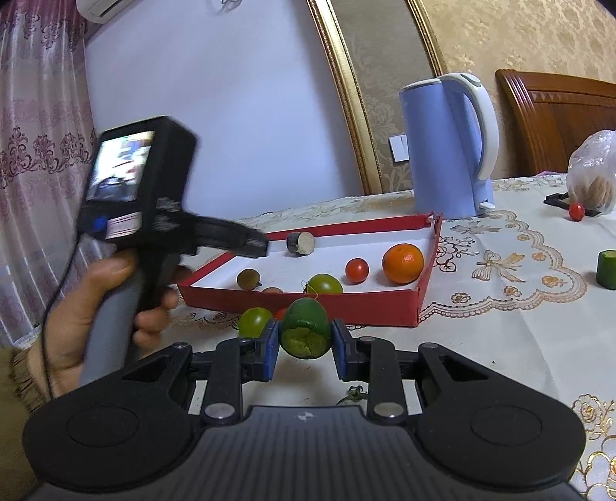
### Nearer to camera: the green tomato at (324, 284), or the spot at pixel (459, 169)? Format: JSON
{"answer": "green tomato at (324, 284)"}

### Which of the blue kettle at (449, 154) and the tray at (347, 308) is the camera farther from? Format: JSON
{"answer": "blue kettle"}

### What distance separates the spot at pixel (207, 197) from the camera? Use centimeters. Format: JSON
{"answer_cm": 119.9}

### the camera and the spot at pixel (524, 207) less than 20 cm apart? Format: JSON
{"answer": false}

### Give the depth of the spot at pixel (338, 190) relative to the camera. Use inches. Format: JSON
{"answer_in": 43.5}

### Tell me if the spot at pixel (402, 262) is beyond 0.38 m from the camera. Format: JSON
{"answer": false}

